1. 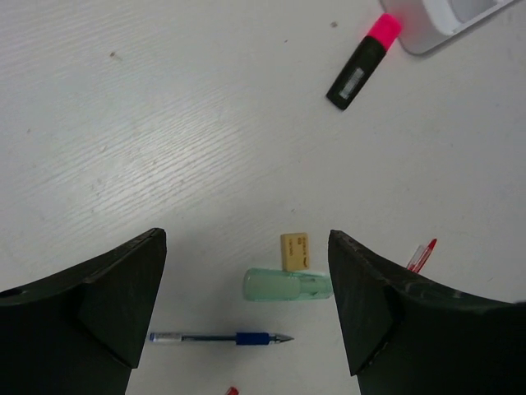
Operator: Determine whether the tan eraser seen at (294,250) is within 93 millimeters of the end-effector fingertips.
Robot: nope
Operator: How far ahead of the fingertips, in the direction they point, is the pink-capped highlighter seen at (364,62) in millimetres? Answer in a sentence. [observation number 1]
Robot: Measured along the approach axis, the fingertips are short of the pink-capped highlighter seen at (364,62) by 216 millimeters.
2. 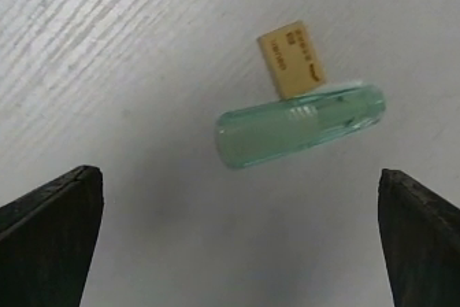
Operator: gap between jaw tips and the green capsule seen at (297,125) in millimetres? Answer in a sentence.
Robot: The distance from the fingertips to the green capsule seen at (297,125) is 113 millimeters.
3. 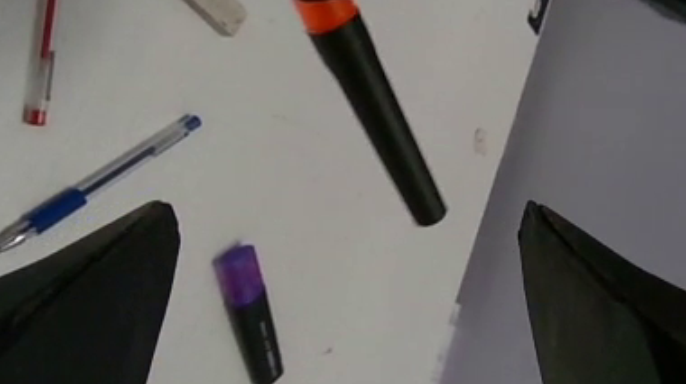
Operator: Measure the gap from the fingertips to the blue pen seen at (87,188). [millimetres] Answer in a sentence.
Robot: The blue pen seen at (87,188) is located 267 millimeters from the end effector's fingertips.
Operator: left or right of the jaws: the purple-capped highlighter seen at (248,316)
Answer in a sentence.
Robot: From the hand's current position, the purple-capped highlighter seen at (248,316) is to the left.
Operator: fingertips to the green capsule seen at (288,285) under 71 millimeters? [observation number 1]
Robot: nope
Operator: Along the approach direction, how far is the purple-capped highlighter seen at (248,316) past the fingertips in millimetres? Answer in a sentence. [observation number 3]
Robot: Measured along the approach axis, the fingertips are short of the purple-capped highlighter seen at (248,316) by 120 millimeters.
